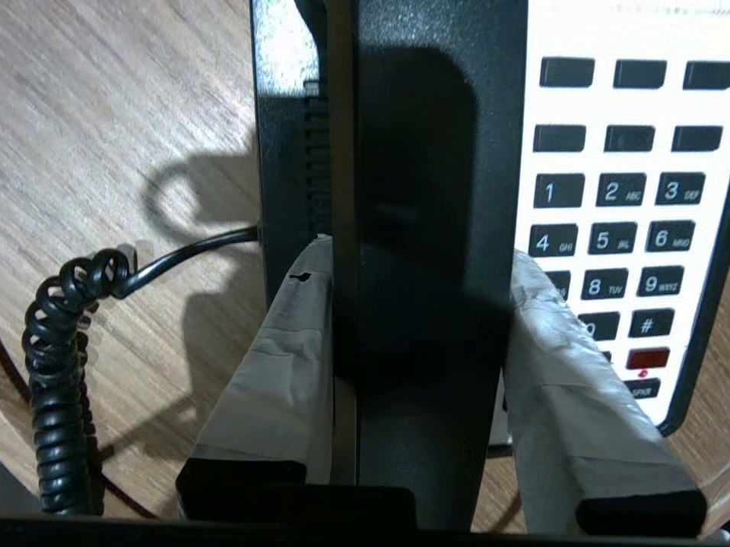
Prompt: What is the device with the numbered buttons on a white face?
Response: It is a desk telephone with a keypad.

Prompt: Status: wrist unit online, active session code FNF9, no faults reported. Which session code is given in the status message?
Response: FNF9

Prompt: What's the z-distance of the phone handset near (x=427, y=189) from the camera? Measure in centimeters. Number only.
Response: 11

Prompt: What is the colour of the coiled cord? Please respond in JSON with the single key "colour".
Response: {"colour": "black"}

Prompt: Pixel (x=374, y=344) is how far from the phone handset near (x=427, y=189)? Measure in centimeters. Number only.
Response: 4

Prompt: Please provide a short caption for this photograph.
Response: Gripper around a telephone handset

